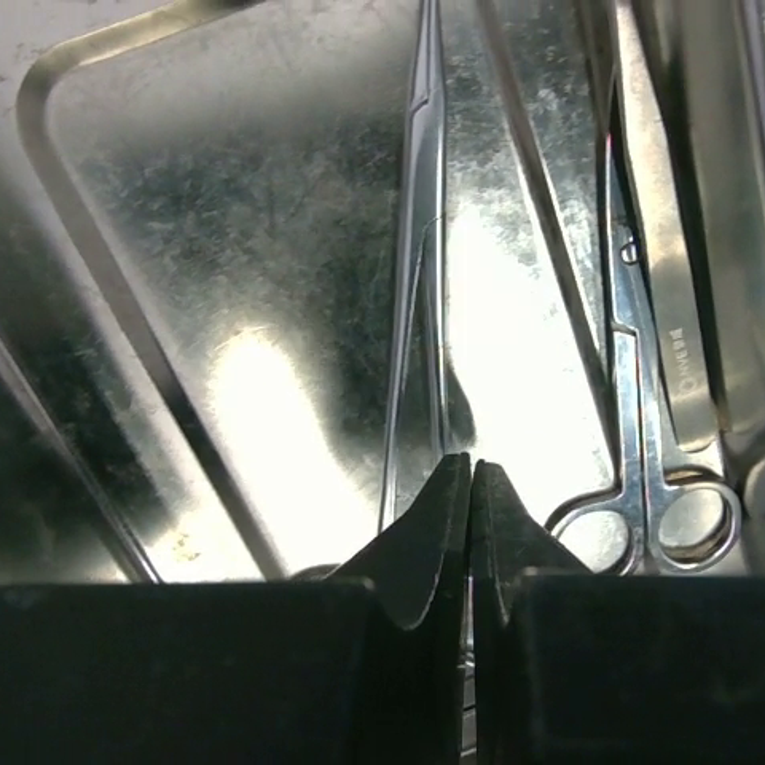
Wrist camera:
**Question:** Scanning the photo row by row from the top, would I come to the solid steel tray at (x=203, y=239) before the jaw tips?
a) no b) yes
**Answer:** b)

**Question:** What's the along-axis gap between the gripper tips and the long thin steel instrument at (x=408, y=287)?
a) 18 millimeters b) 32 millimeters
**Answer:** b)

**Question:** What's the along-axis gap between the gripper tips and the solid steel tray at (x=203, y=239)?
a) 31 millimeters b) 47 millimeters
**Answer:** a)

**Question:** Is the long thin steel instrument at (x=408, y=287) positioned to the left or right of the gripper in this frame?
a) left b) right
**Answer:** a)

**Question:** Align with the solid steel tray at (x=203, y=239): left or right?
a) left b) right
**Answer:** a)

